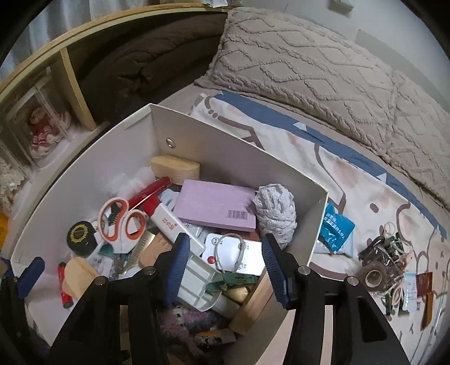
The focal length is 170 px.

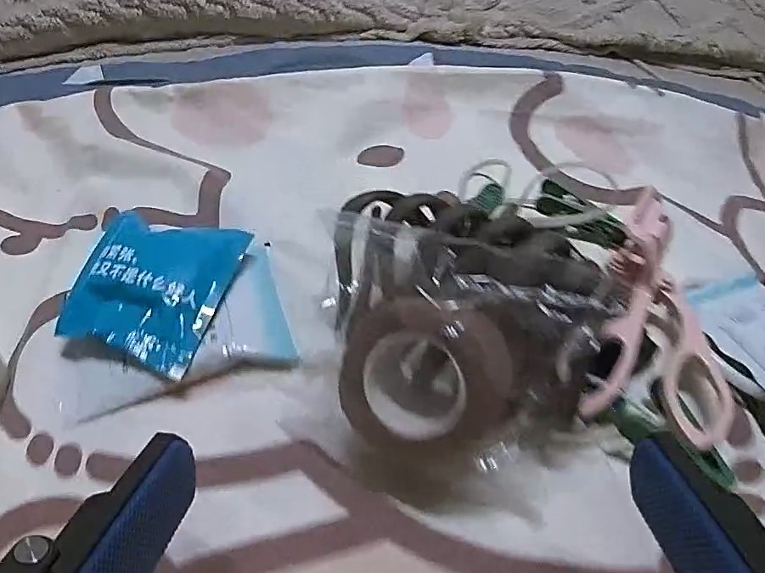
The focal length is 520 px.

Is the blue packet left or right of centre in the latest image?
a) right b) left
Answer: b) left
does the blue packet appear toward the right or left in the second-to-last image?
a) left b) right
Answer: b) right
